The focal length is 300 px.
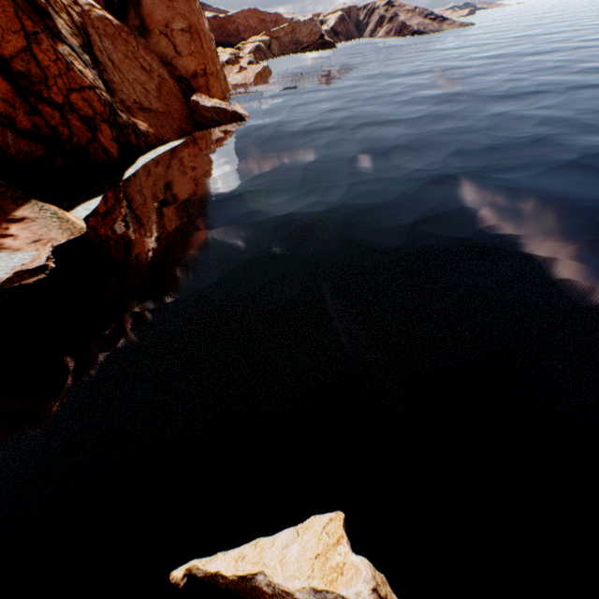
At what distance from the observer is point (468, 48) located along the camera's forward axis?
2272 inches

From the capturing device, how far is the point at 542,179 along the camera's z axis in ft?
49.9

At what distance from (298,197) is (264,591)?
51.0 feet

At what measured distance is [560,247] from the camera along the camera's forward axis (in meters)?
11.1

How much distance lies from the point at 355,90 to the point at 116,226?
117ft

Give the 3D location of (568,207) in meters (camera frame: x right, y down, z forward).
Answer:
(11.67, -4.00, 12.98)

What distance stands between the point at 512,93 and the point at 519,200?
23.4 metres

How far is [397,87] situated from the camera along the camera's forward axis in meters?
36.5

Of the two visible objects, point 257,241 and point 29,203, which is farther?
point 29,203

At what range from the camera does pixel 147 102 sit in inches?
1075

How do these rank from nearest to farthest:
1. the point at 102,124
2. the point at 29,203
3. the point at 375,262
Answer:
the point at 375,262, the point at 29,203, the point at 102,124

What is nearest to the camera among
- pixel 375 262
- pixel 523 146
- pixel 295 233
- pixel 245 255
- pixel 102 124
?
pixel 375 262

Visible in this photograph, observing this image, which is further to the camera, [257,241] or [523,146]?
[523,146]

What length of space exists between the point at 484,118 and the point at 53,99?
102ft

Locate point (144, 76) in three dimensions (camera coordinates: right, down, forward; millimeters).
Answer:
(-14206, -20473, 27469)

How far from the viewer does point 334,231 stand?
13.5 metres

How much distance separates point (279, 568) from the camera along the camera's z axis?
4.98 meters

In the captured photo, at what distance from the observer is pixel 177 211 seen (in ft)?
55.5

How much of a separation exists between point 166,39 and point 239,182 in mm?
26712

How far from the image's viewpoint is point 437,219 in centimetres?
1334

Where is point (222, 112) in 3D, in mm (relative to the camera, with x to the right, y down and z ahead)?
(-7887, -19073, 30594)

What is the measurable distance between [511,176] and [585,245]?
658 centimetres

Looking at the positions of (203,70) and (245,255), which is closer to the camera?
(245,255)
